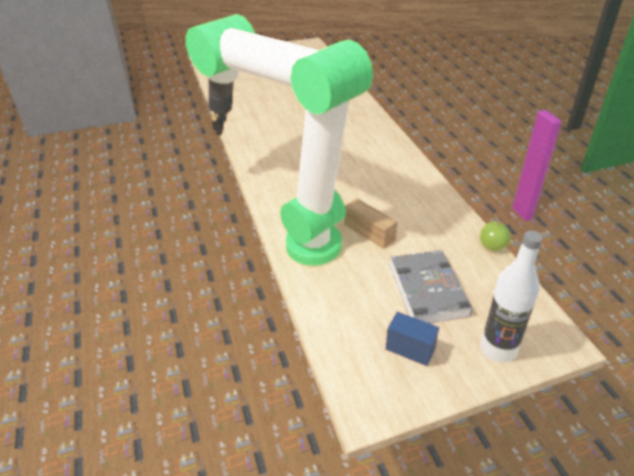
camera to the book at x=429, y=287 distance pls
Use feet. Number only.
3.9
Is the bottle at x=512, y=303 located more distant from the camera compared to the block at x=370, y=223? (yes/no)
No.
Now determine: the spot at pixel x=340, y=207 or the spot at pixel x=285, y=76, which is farther from the camera?
spot at pixel x=340, y=207
